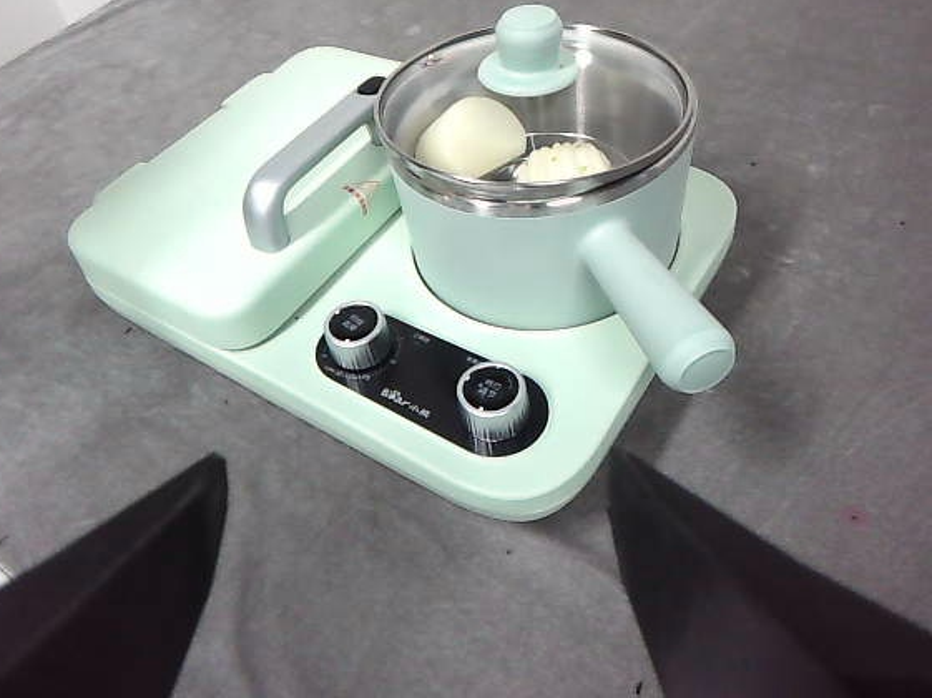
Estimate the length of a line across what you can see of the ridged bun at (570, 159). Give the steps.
True size ≈ 4.6 cm
Opposite edges: (514, 173), (601, 152)
Size in the image = √((601 − 514)² + (173 − 152)²) = 89 px
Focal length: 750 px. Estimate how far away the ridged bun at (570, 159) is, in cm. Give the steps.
Depth = focal length × true size ÷ size in the image = 750 × 4.6 ÷ 89 = 38.8 cm
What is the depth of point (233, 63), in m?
0.770
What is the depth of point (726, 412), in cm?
40.5
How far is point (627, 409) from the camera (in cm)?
36.2
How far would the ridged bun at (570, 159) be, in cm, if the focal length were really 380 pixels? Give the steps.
Depth = focal length × true size ÷ size in the image = 380 × 4.6 ÷ 89 = 19.6 cm
